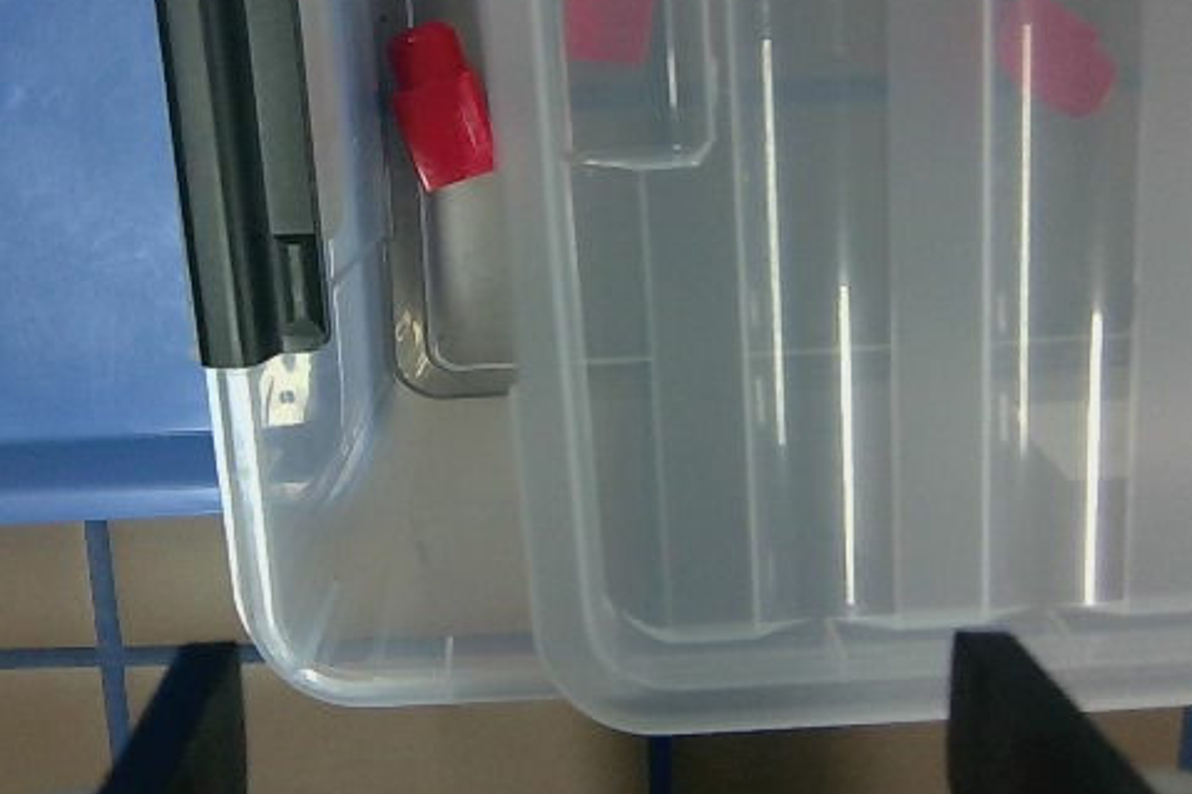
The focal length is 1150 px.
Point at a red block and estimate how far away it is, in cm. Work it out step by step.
Position in the image: (439, 103)
Edges: (414, 27), (464, 179)
Span in pixels = sqrt((464 - 414)^2 + (179 - 27)^2) = 160 px
Actual span: about 5.6 cm
Distance from the camera = focal length * actual span / span in pixels = 1150 * 5.6 / 160 = 40.2 cm
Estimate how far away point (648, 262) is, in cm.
45.5
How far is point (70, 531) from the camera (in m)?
0.483
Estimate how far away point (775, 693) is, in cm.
30.2
